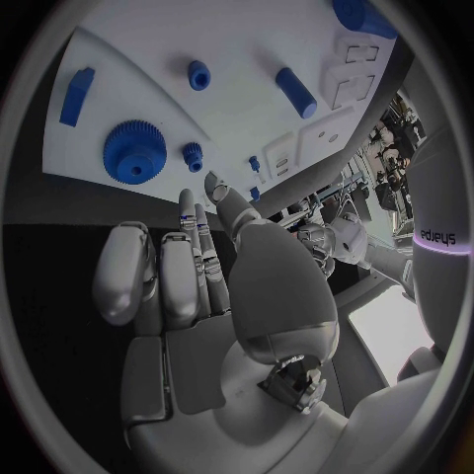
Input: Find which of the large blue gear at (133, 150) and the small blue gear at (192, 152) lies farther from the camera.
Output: the small blue gear
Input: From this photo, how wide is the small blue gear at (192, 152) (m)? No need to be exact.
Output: 0.02 m
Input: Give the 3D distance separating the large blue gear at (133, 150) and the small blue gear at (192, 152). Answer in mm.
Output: 55 mm
